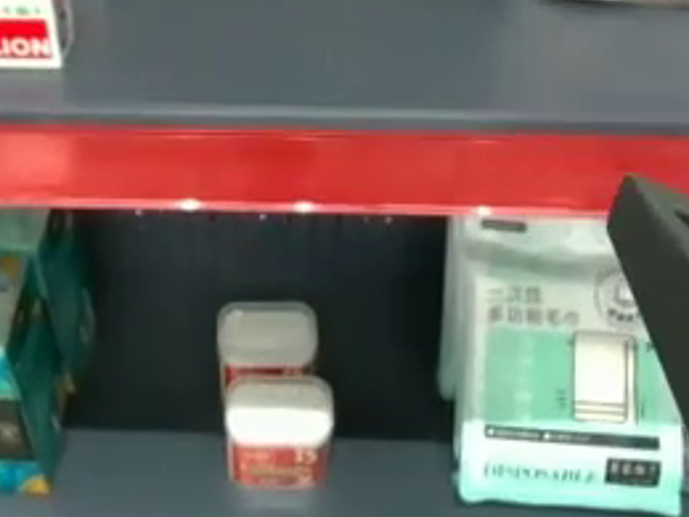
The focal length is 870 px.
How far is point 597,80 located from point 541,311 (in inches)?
13.99

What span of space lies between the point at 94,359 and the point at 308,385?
227mm

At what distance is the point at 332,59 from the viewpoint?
446 mm

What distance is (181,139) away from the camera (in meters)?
0.403

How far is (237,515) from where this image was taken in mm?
729

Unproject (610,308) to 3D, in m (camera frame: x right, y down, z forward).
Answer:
(0.219, 0.043, 0.779)

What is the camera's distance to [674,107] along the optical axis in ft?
1.403

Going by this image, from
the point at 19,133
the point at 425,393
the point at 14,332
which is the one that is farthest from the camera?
the point at 425,393

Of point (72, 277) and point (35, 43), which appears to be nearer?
point (35, 43)

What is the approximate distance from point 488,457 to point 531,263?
0.550 feet

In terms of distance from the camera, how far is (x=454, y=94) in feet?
1.400

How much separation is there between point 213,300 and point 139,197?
45.4cm

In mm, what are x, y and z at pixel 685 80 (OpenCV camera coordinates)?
(161, -86, 447)

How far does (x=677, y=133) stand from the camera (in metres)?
0.418

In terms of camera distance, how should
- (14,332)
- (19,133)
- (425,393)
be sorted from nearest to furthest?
(19,133) < (14,332) < (425,393)

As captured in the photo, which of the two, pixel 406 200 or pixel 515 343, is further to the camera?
pixel 515 343

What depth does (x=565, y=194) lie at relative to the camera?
0.424m

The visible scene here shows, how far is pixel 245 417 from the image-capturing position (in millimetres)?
695

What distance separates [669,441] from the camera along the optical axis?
752 mm

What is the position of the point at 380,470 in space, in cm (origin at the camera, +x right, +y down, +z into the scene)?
(2.7, 18.2, 76.8)

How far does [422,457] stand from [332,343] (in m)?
0.139

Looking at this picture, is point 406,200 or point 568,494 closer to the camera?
point 406,200

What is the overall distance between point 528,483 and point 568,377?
0.093 m
